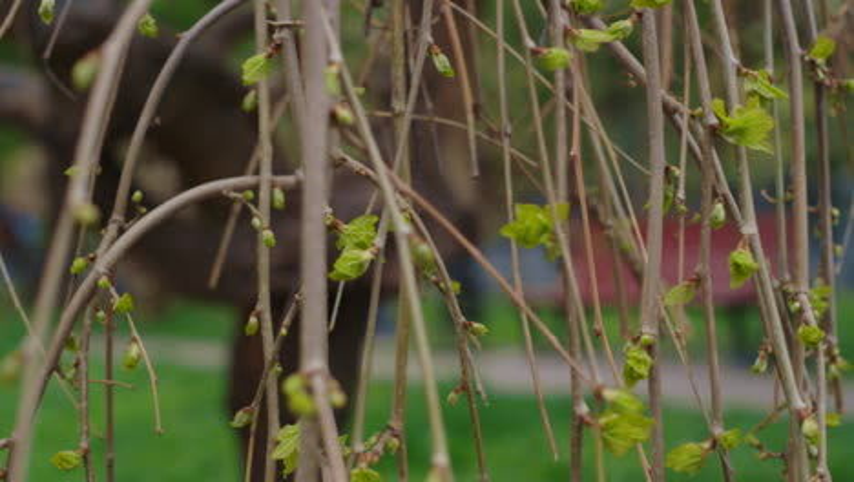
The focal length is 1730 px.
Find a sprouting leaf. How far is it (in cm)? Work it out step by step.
Pixel: (535, 227)
Edges: (500, 232), (568, 216)
Size in pixels = √((568 − 500)² + (232 − 216)²) = 70 px
Real size ≈ 2.7 cm
Depth = focal length × real size ÷ size in pixels = 1730 × 2.7 ÷ 70 = 66.7 cm
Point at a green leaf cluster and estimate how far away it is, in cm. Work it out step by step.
Pixel: (623, 422)
Edges: (621, 389), (624, 453)
Size in pixels = √((624 − 621)² + (453 − 389)²) = 64 px
Real size ≈ 2.4 cm
Depth = focal length × real size ÷ size in pixels = 1730 × 2.4 ÷ 64 = 64.9 cm
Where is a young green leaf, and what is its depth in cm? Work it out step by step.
Pixel: (745, 125)
Edges: (712, 104), (772, 150)
Size in pixels = √((772 − 712)² + (150 − 104)²) = 76 px
Real size ≈ 3.3 cm
Depth = focal length × real size ÷ size in pixels = 1730 × 3.3 ÷ 76 = 75.1 cm
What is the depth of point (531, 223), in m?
0.678
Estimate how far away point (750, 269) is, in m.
0.745
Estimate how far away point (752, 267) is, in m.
0.744
